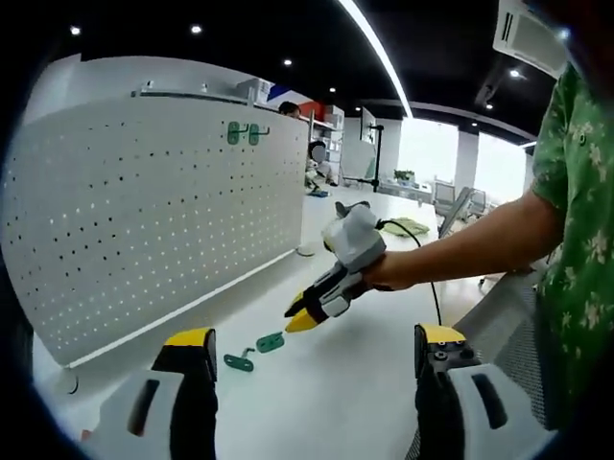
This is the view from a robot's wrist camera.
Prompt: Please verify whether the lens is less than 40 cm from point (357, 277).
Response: Yes.

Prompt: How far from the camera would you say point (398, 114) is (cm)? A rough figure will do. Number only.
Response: 450

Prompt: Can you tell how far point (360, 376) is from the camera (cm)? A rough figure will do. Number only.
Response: 23

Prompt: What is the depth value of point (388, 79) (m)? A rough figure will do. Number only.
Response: 2.98

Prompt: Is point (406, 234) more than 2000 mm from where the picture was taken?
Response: No.

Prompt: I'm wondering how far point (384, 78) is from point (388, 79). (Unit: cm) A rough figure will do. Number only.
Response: 9

